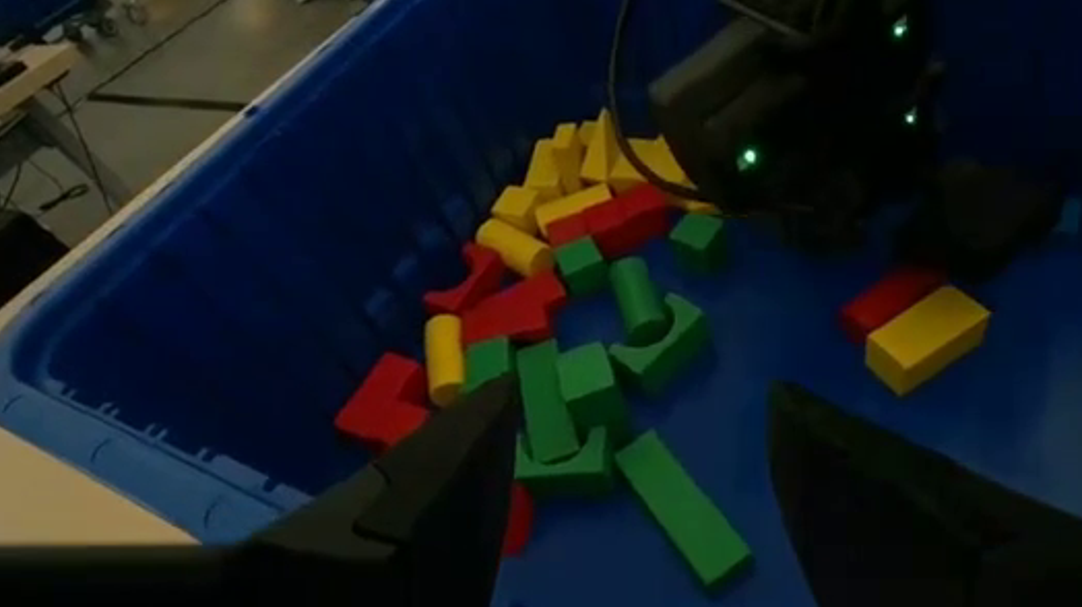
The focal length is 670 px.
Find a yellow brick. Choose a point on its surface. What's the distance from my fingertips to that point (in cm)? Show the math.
Where the fingertips would meet: at (649, 411), depth ≈ 11.0 cm
Yellow brick: at (934, 333), depth ≈ 37.6 cm
Ahead = object depth - fingertip depth = 37.6 - 11.0 = 26.6 cm
Right of the fingertips ≈ 18.6 cm
Down from the fingertips ≈ 0.3 cm
Total distance = √(ahead² + right² + down²) = √(26.6² + 18.6² + 0.3²) = 32.5 cm
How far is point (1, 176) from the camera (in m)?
1.914
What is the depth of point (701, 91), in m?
0.292
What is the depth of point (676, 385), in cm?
43.5
